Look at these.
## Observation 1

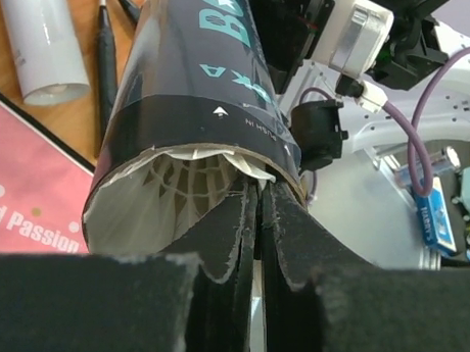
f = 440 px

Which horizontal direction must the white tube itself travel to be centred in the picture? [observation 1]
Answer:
right
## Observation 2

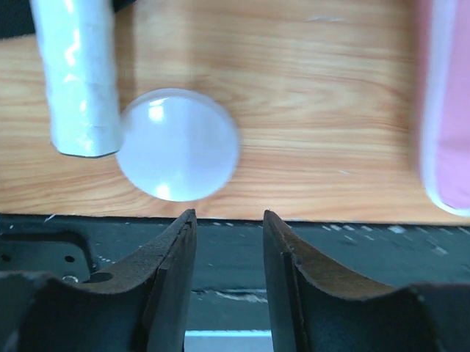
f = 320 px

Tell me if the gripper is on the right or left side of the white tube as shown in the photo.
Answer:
right
